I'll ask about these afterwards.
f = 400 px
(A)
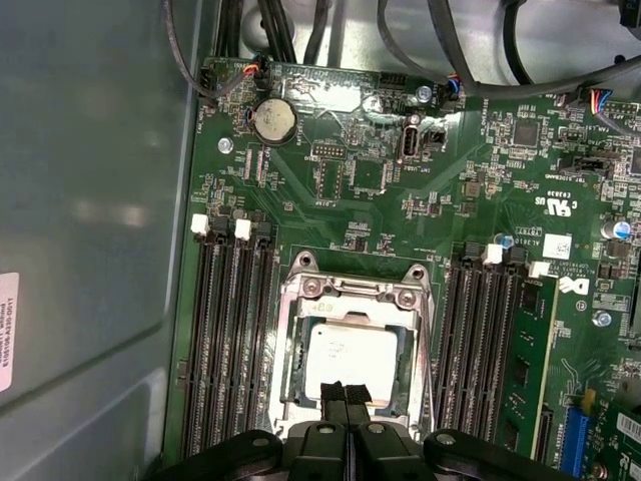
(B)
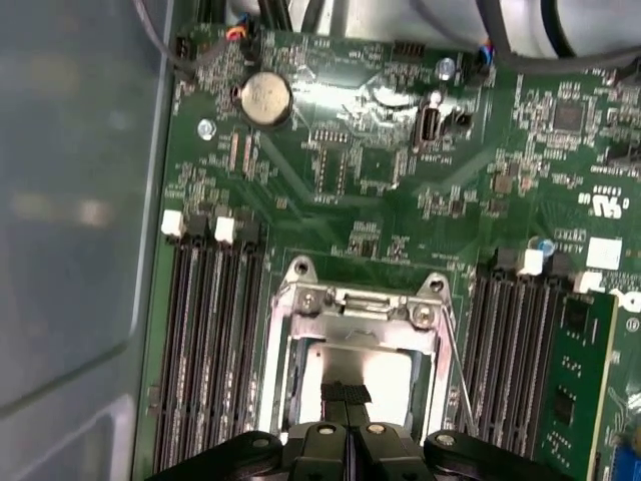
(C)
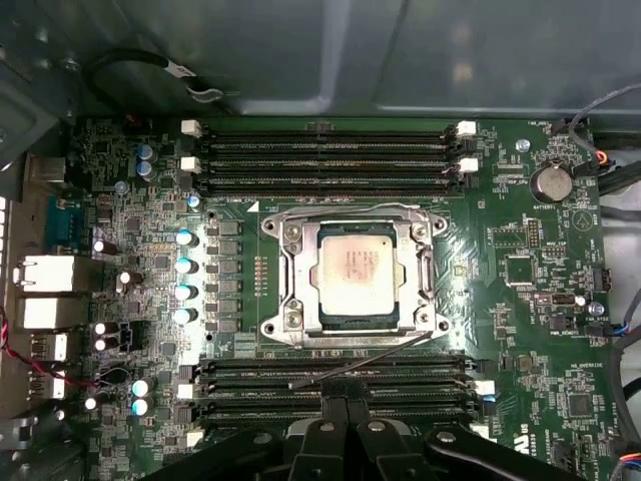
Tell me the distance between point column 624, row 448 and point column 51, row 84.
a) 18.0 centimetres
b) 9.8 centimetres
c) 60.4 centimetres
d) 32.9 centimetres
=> d) 32.9 centimetres
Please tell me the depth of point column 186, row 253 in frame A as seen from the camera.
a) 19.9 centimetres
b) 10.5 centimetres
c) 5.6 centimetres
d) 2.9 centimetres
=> a) 19.9 centimetres
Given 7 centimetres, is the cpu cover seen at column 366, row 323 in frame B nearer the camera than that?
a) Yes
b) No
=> b) No
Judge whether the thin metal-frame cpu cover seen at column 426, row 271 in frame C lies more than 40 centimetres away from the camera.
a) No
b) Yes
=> a) No
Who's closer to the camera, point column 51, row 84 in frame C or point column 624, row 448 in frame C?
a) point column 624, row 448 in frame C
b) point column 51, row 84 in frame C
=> b) point column 51, row 84 in frame C
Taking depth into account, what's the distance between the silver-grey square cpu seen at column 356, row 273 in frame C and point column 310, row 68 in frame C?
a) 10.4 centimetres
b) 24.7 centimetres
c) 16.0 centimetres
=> a) 10.4 centimetres
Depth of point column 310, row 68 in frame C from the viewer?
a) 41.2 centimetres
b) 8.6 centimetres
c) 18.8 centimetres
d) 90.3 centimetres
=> c) 18.8 centimetres
